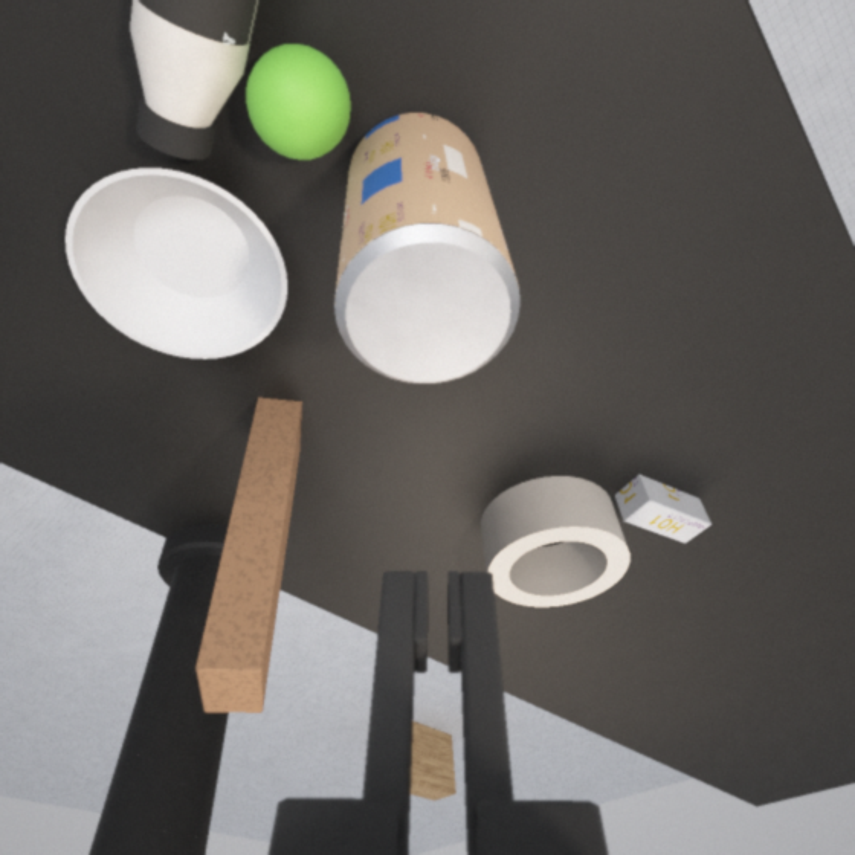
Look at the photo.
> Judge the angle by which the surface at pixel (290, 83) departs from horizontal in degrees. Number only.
35
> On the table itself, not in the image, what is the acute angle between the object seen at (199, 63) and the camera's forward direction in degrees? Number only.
28
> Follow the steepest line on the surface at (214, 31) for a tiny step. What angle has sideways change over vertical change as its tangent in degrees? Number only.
60
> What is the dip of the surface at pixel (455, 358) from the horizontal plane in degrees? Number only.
0
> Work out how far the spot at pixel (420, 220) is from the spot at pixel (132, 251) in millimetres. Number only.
194
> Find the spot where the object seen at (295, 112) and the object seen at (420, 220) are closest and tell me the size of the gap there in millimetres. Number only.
10
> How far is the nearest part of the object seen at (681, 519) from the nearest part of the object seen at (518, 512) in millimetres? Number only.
4
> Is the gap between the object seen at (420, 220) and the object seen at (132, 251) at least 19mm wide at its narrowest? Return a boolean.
True
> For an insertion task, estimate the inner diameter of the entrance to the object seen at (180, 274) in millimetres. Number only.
98
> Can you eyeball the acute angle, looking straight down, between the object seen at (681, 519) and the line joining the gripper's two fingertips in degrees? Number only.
30
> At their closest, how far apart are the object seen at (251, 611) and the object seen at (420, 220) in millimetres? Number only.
128
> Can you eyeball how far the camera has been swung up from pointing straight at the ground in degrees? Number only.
44
